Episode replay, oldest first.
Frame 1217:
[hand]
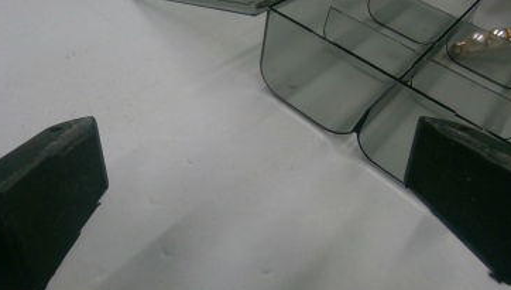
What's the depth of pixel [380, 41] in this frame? 8.5in.
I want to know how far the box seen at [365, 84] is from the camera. 6.4in.
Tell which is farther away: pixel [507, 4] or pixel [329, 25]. Pixel [507, 4].
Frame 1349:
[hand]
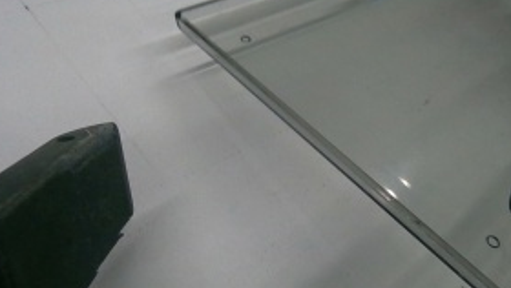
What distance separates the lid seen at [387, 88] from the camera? 6.2in.
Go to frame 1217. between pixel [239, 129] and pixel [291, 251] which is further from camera Pixel [239, 129].
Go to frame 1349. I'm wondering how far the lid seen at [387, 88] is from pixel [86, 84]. 4.3in.
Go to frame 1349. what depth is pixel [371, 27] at 6.9in.
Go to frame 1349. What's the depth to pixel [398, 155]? 5.4in.
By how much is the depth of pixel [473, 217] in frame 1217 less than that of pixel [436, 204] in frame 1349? 2.8in.
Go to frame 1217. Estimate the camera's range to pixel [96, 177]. 2.7in.
